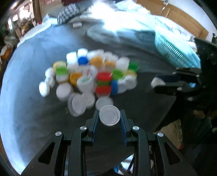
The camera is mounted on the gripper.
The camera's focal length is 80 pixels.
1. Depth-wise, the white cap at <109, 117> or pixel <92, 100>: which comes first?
The white cap at <109, 117>.
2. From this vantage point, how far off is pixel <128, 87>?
Approx. 15.3 cm.
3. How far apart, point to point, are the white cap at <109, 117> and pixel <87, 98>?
Approx. 5.2 cm.
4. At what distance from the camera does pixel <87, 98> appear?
Approx. 13.9 cm.
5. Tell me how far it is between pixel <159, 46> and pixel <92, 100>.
Approx. 39.2 cm.
